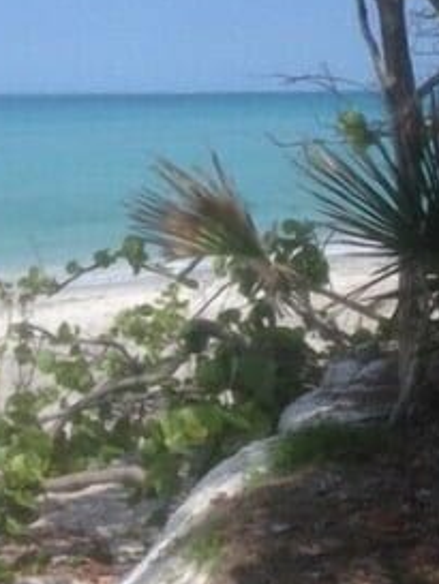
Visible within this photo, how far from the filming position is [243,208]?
12.6ft

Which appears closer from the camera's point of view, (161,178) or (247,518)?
(247,518)

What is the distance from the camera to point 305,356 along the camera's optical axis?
16.1 feet

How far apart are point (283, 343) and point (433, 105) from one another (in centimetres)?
191

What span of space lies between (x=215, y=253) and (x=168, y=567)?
3.66 ft

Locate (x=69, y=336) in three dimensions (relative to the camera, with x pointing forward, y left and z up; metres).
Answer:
(5.73, 0.73, -0.22)

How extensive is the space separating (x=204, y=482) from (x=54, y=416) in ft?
5.58

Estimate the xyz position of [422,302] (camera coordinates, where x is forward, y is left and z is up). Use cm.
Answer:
(303, -50, -3)

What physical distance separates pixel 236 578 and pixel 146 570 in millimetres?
512

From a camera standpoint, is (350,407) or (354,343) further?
(354,343)

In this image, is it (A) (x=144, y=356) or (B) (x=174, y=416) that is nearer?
(B) (x=174, y=416)

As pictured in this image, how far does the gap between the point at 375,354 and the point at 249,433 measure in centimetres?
56

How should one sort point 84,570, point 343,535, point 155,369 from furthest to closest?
1. point 155,369
2. point 84,570
3. point 343,535

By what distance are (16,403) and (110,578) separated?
1.14 m

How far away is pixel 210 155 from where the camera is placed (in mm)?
3814

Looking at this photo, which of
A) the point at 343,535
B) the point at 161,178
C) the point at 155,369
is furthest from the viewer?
the point at 155,369

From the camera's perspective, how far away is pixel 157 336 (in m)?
5.72

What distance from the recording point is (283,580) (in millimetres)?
2809

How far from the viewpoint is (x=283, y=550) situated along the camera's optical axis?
2.94 metres

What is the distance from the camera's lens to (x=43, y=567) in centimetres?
448

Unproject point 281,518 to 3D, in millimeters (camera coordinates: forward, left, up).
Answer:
(3102, -158, -586)

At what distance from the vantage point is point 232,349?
4.94m

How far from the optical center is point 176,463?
462cm
